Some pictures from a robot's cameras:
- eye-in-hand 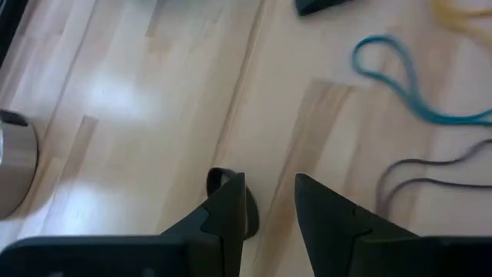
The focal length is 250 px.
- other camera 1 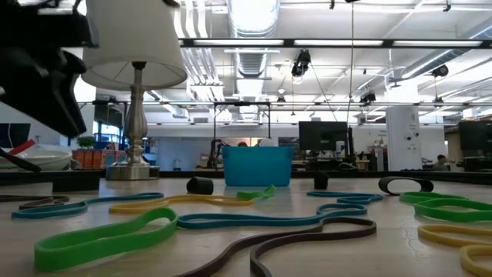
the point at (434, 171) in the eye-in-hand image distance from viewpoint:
15 cm
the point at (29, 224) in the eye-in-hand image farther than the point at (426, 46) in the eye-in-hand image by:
9 cm
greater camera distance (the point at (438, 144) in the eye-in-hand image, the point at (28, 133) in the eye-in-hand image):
The point at (28, 133) in the eye-in-hand image
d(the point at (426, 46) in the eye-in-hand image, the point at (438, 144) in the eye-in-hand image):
7 cm
